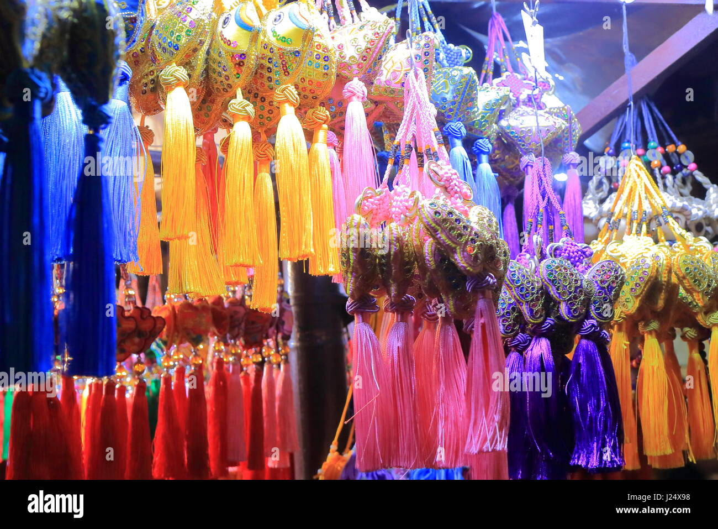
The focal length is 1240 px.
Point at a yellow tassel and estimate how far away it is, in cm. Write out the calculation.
Pixel: (291, 179)
Edge pixels: (286, 85), (297, 260)
Span in the image = sqrt((297 - 286)**2 + (260 - 85)**2) = 175 px
Actual span ~ 10.6 cm
Distance from the camera = focal length * actual span / span in the image = 1240 * 10.6 / 175 = 75.1 cm
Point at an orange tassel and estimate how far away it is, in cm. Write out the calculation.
Pixel: (178, 157)
Edge pixels: (175, 64), (178, 238)
Span in the image = sqrt((178 - 175)**2 + (238 - 64)**2) = 174 px
Actual span ~ 10.0 cm
Distance from the camera = focal length * actual span / span in the image = 1240 * 10.0 / 174 = 71.3 cm
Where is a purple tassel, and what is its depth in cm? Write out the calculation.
Pixel: (595, 403)
Edge pixels: (587, 320), (600, 469)
Span in the image = sqrt((600 - 587)**2 + (469 - 320)**2) = 150 px
Actual span ~ 9.5 cm
Distance from the camera = focal length * actual span / span in the image = 1240 * 9.5 / 150 = 78.5 cm
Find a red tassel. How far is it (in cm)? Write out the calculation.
Pixel: (217, 420)
Edge pixels: (217, 357), (217, 476)
Span in the image = 476 - 357 = 119 px
Actual span ~ 8.7 cm
Distance from the camera = focal length * actual span / span in the image = 1240 * 8.7 / 119 = 90.7 cm
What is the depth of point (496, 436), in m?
0.716
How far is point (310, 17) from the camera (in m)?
0.751
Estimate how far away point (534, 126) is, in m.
0.914
